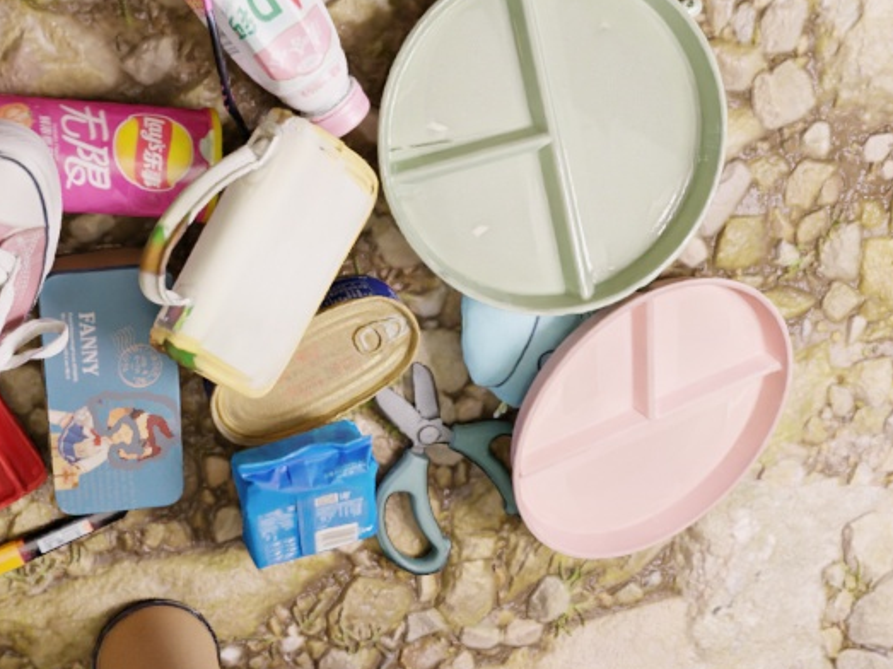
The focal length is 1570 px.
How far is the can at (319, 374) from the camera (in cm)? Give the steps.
Opposite edges: (233, 443), (403, 302)
Real span ≈ 14.6 cm
Span in pixels = √((403 − 233)² + (443 − 302)²) = 221 px
Distance = focal length × real span / span in pixels = 1570 × 14.6 / 221 = 103.7 cm
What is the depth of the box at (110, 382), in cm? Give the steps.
Opposite edges: (103, 252), (125, 509)
Real span ≈ 16.7 cm
Span in pixels = √((125 − 103)² + (509 − 252)²) = 258 px
Distance = focal length × real span / span in pixels = 1570 × 16.7 / 258 = 101.6 cm
